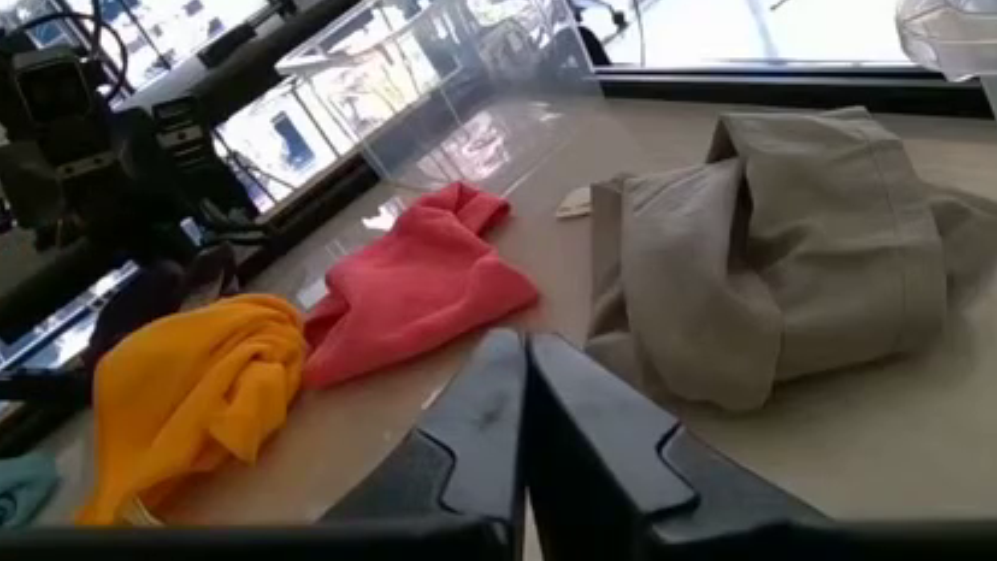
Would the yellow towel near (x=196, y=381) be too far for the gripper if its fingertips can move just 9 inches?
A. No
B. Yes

B.

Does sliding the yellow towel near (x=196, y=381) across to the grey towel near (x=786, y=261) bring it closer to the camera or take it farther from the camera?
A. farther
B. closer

B.

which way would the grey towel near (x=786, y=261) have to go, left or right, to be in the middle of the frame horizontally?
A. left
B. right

A.

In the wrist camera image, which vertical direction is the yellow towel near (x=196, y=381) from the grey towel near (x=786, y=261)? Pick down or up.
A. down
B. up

A.

